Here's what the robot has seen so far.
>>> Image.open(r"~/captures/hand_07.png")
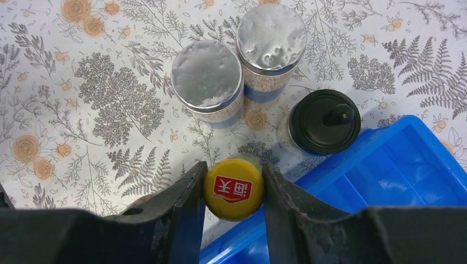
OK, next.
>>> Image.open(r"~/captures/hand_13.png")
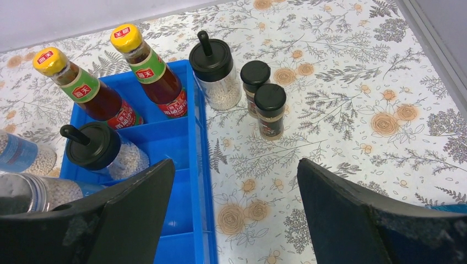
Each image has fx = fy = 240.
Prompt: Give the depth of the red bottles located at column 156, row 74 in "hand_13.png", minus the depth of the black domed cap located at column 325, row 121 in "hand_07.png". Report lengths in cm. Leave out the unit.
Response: 8.9

